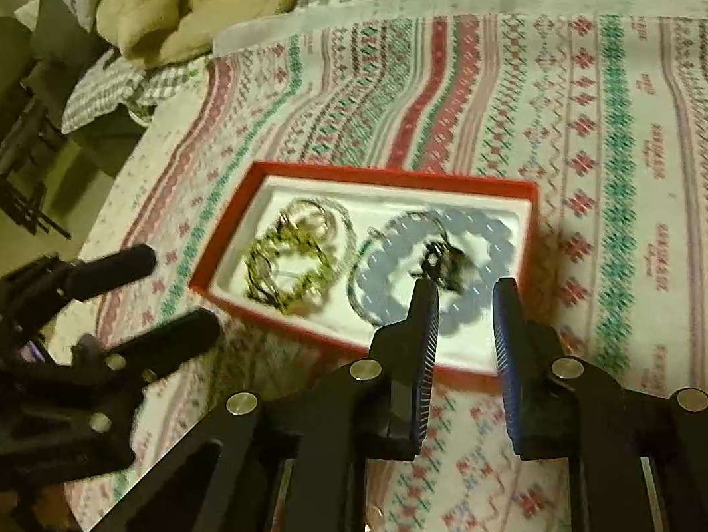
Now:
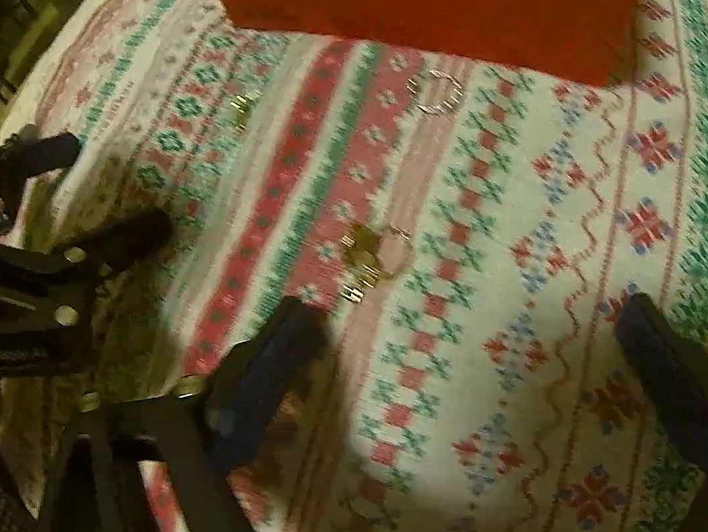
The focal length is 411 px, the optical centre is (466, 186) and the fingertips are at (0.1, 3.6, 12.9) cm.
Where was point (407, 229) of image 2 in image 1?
[378, 510]
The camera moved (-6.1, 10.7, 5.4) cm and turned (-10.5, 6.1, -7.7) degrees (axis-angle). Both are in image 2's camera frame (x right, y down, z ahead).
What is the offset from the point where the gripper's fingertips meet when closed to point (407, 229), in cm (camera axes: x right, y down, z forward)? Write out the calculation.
Same point in image 1: (378, 510)
Lens distortion: too large to triangulate
Depth by eye ~ 12.4 cm
Right of the camera = (x - centre x) * depth / focal length = (407 - 466) * 12.4 / 411 = -1.8 cm
Down from the camera = (y - centre y) * depth / focal length = (229 - 186) * 12.4 / 411 = 1.3 cm
From the fingertips = (right, down, depth) - fingertips = (-1.8, 1.3, 12.4) - (0.1, 3.6, 12.9) = (-1.9, -2.3, -0.5) cm
If I closed now, would that point be between the fingertips? no
